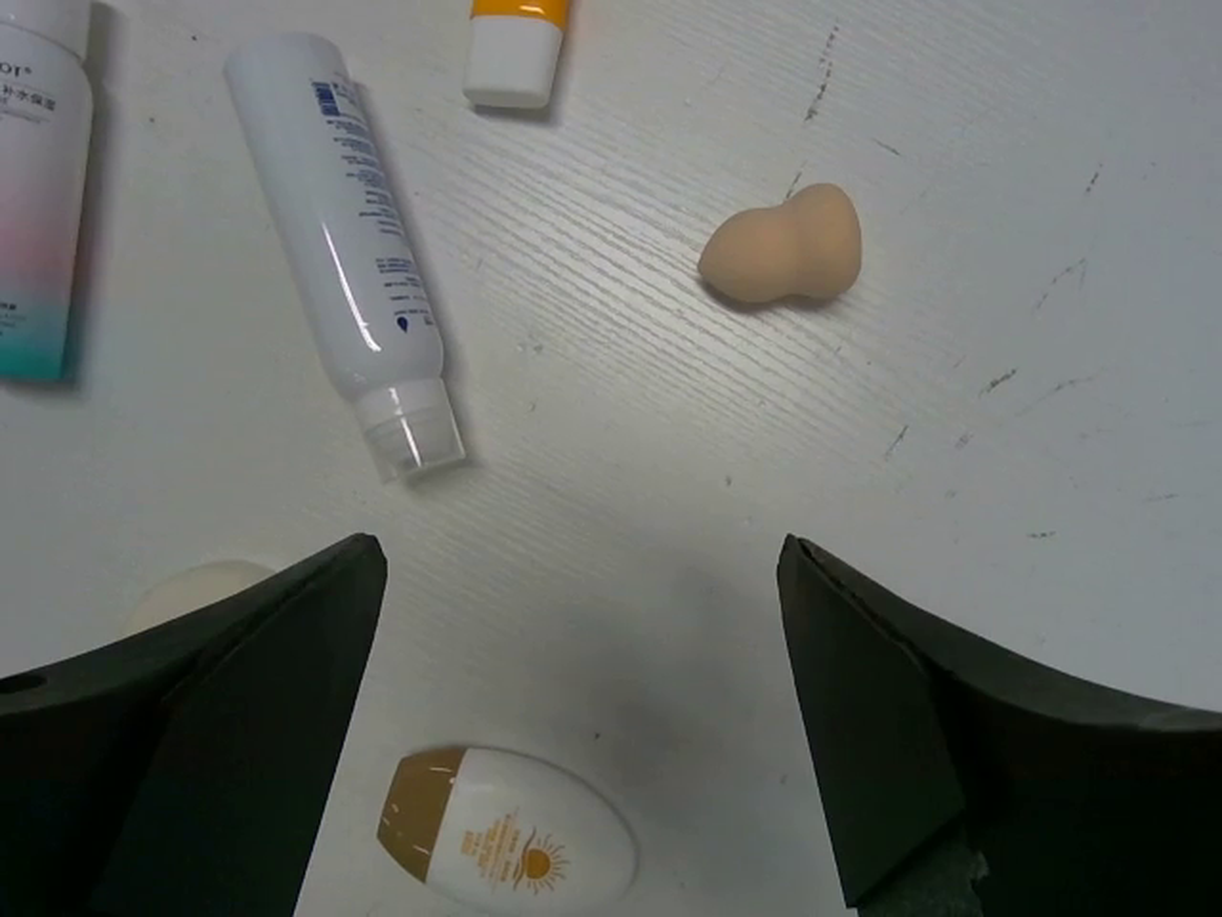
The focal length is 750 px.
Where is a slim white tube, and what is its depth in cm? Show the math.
Pixel: (348, 251)
Edge pixels: (292, 273), (408, 233)
Size in pixels = √((408 - 292)² + (273 - 233)²) = 123 px
True size ≈ 4.3 cm
Distance = focal length · true size / size in pixels = 750 · 4.3 / 123 = 26.2 cm
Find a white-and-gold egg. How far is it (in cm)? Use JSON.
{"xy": [506, 849], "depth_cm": 28.1}
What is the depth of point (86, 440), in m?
0.315
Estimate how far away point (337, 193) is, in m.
0.259
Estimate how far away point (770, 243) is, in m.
0.253
